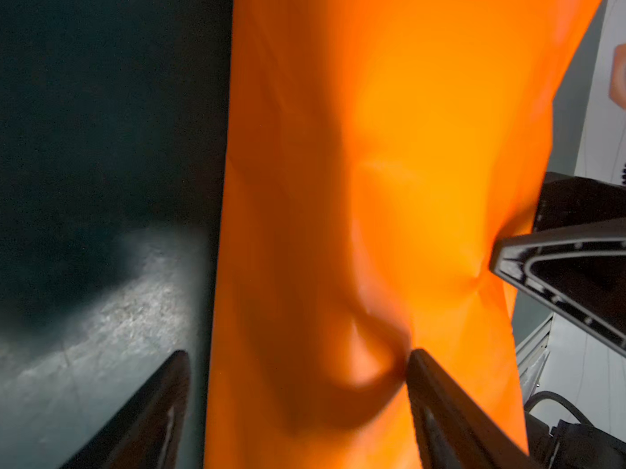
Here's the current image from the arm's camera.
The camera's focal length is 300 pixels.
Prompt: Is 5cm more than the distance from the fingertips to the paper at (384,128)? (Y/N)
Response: N

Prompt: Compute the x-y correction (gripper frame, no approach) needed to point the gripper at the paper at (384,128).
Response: 2.3cm to the right, then 6.9cm up

